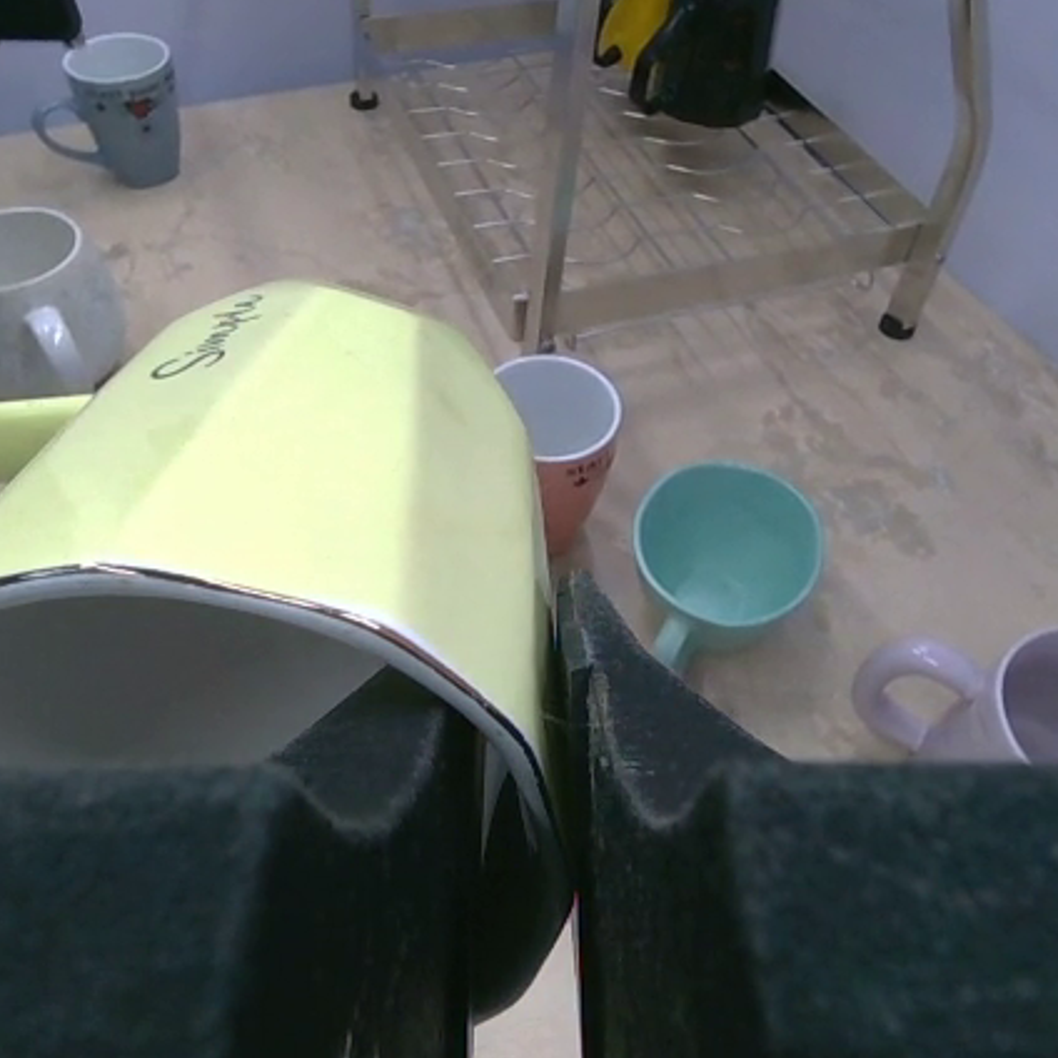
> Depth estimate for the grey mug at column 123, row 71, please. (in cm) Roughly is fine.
68 cm
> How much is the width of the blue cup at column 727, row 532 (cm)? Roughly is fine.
8 cm
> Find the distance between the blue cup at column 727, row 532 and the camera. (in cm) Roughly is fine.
49 cm
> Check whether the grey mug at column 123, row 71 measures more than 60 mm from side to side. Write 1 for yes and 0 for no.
1
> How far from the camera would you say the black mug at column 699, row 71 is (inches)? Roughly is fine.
27 in
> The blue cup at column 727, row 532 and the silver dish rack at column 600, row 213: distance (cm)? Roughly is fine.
32 cm
